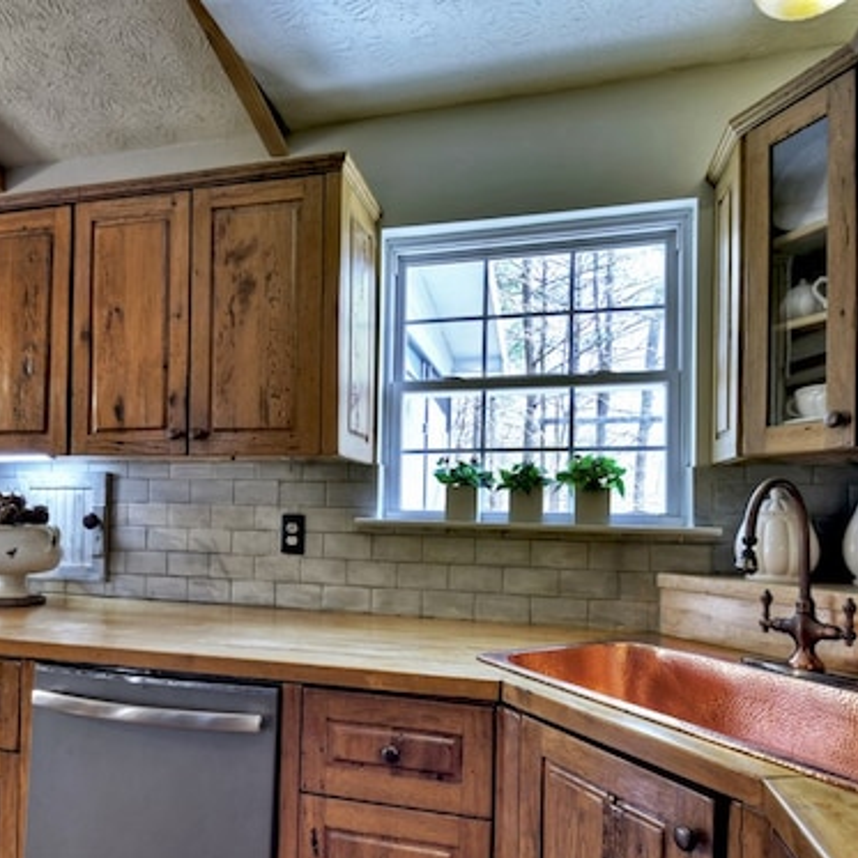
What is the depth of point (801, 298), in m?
1.507
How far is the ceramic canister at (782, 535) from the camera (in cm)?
163.7
